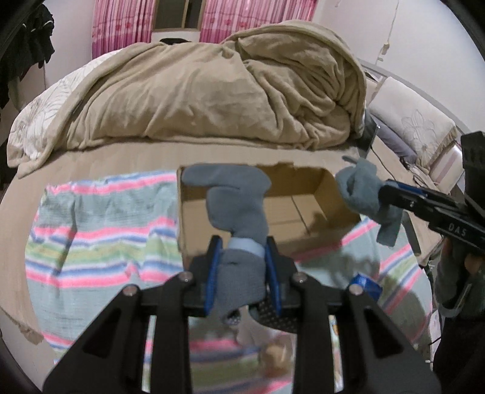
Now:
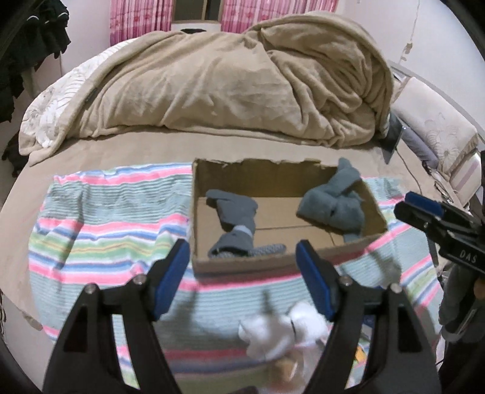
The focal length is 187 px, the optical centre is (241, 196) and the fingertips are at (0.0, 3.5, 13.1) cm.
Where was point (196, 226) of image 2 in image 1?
[184, 227]
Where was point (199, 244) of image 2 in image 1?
[187, 242]
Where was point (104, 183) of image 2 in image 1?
[94, 192]
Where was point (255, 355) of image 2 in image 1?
[246, 343]
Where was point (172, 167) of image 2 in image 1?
[157, 175]
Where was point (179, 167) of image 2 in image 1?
[164, 174]
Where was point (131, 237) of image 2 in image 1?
[123, 241]
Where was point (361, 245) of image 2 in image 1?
[336, 236]
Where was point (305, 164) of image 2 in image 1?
[279, 166]
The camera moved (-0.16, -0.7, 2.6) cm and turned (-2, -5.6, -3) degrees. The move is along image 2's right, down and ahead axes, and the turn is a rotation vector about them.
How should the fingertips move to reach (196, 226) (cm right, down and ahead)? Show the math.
Same point in image 1: (184, 227)
Lens distortion: small
Corrected for the turn = (184, 227) rotated by (2, 5.6, 3) degrees = (202, 217)
Parallax in y = 217 - 226 = -9 px, too small to triangulate
Estimated depth ~ 22.9 cm
Right of the camera ~ -5.6 cm
Down from the camera ~ 3.9 cm
From the fingertips = (right, down, depth) - fingertips = (-5.6, 3.9, 22.9) - (0.0, 3.5, 13.1) = (-5.6, 0.4, 9.8) cm
Between the fingers? no
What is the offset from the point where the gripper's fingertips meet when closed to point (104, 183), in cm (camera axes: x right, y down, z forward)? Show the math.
Same point in image 1: (94, 192)
Lens distortion: too large to triangulate
Estimated depth ~ 24.0 cm
Right of the camera ~ -21.9 cm
Down from the camera ~ -2.1 cm
From the fingertips = (right, down, depth) - fingertips = (-21.9, -2.1, 24.0) - (0.0, 3.5, 13.1) = (-21.9, -5.6, 10.9) cm
Between the fingers? no
